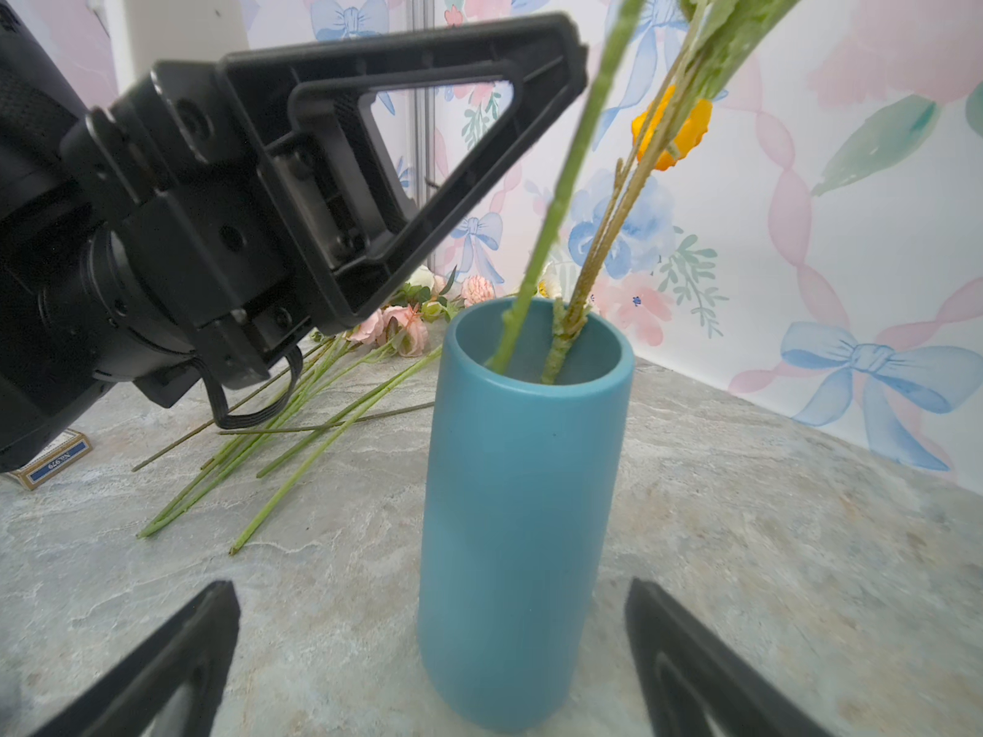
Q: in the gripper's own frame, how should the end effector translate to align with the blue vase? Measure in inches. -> right: 1.3 inches / up: 0.2 inches
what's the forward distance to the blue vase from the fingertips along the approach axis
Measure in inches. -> approx. 2.0 inches
